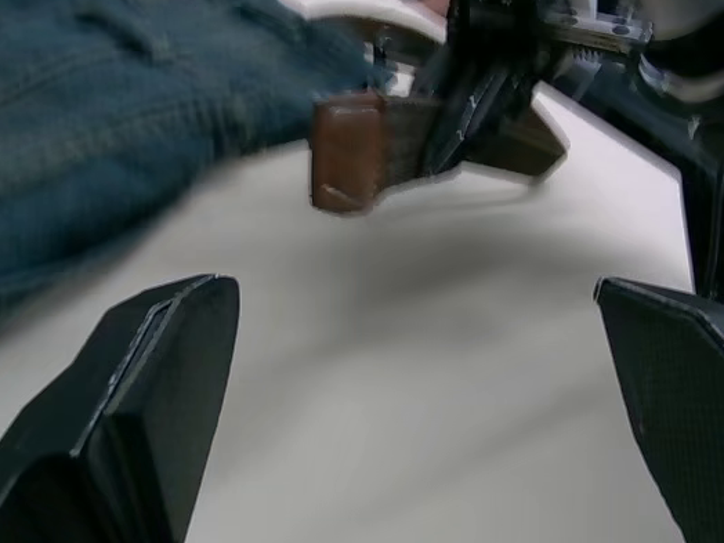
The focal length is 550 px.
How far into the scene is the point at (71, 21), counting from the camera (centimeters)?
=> Roughly 30.3 centimeters.
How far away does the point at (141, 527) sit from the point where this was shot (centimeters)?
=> 6.4 centimeters from the camera.
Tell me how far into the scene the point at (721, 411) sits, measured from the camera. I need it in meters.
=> About 0.065 meters from the camera.
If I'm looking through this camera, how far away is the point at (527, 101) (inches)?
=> Looks like 9.4 inches.
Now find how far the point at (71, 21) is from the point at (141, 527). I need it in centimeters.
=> It's about 32.0 centimeters.
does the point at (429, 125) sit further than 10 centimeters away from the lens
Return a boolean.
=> true
